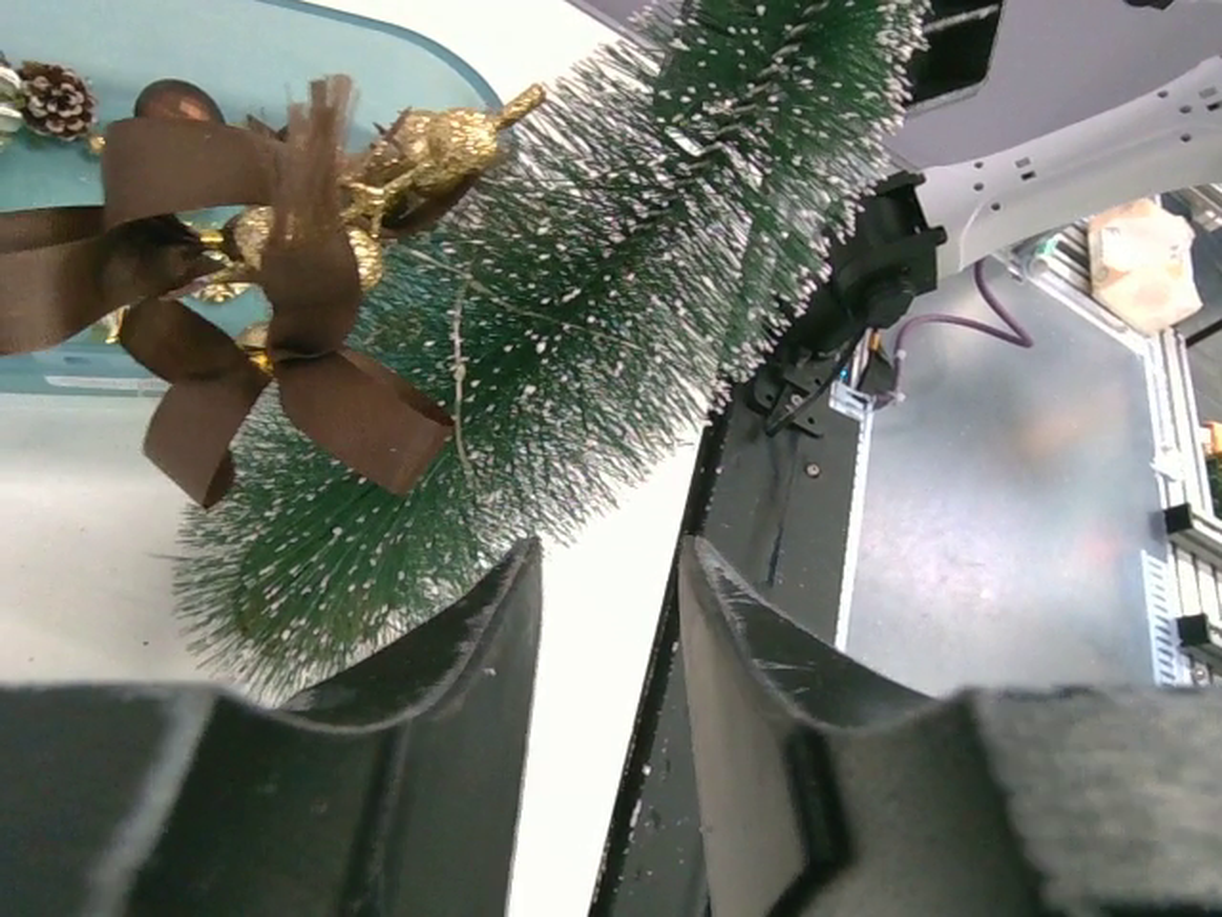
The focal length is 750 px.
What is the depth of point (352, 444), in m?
0.16
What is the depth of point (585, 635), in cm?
45.5
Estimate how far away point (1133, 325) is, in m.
0.89
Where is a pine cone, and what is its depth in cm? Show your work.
Position in the image: (62, 106)
Endpoints: (50, 136), (60, 68)
Apparent size = sqrt((60 - 50)^2 + (136 - 68)^2) = 69 px
Physical size: about 3.8 cm
Distance from the camera = focal length * physical size / apparent size = 750 * 3.8 / 69 = 41.3 cm
